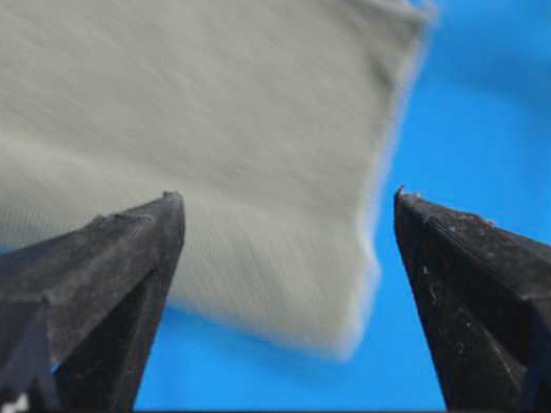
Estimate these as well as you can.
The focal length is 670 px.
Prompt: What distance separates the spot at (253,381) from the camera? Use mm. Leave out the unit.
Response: 321

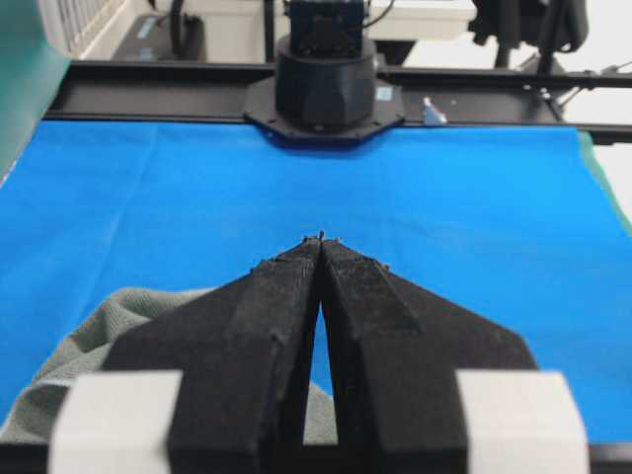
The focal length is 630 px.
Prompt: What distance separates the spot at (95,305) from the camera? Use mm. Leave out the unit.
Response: 564

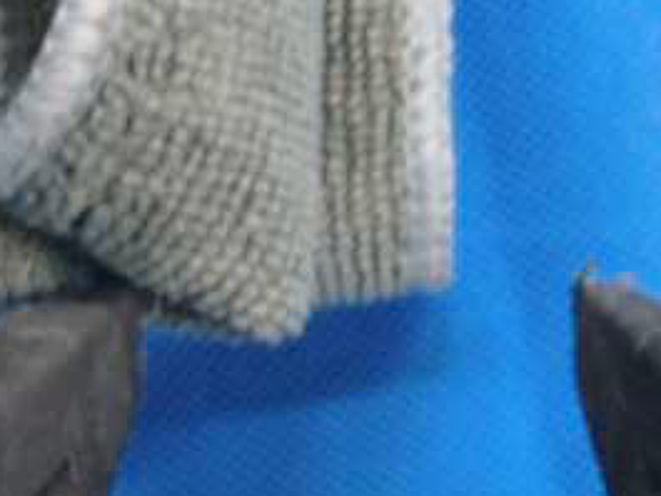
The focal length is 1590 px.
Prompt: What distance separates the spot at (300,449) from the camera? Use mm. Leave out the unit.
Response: 183

